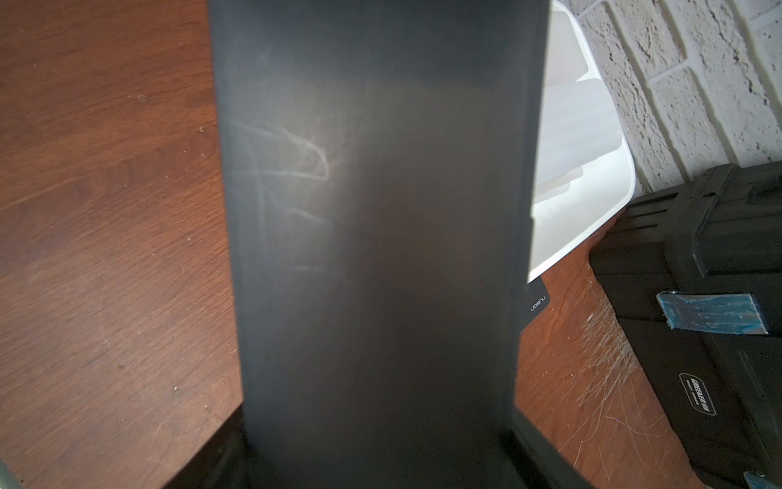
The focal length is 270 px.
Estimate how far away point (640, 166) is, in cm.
44.0
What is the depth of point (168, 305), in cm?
20.3
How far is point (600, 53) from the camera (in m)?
0.41
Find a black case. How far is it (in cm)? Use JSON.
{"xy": [696, 236], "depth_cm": 29.1}
